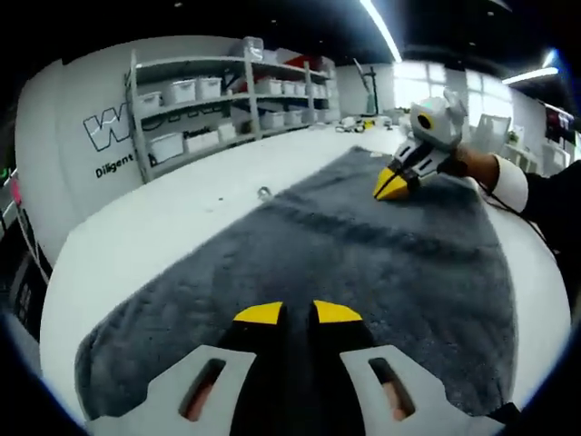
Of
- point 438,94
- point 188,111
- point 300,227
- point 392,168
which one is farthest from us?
point 438,94

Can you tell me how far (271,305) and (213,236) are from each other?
14.8 cm

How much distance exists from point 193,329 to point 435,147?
0.351 meters

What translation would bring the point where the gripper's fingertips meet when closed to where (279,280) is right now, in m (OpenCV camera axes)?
(-0.010, 0.002, 0.029)

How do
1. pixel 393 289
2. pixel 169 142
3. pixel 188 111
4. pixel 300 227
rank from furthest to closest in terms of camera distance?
pixel 188 111, pixel 169 142, pixel 300 227, pixel 393 289

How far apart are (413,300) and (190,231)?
274 mm

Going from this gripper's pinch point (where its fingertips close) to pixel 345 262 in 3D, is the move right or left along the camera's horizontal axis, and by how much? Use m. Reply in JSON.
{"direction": "right", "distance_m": 0.047}

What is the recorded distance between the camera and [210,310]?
0.129 m

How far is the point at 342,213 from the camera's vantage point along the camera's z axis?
0.227 m

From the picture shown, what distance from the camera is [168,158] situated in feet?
5.708

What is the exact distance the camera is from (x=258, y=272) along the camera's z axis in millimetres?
163

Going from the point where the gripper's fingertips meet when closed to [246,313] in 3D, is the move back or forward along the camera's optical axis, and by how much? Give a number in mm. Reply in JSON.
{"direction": "back", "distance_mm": 32}

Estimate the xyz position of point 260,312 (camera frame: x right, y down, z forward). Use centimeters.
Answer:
(-1.8, 5.2, 9.4)

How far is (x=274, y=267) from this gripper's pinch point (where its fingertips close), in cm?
4.5

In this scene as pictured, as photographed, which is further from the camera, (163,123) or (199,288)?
(163,123)

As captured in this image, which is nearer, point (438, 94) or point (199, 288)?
point (199, 288)

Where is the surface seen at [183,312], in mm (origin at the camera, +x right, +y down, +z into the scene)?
(-91, 78, 126)

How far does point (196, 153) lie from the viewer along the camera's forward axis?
75.30 inches

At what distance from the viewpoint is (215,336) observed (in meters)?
0.108

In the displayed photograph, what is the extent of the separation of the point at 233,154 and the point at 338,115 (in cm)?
469.1

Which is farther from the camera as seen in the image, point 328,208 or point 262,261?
point 328,208

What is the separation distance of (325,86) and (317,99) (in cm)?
39.4

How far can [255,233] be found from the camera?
21.7cm

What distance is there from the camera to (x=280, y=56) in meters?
3.048

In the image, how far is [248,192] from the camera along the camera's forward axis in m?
0.343

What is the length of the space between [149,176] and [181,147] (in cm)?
60.6

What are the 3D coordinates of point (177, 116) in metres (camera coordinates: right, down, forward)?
(-1.528, -1.313, 1.939)
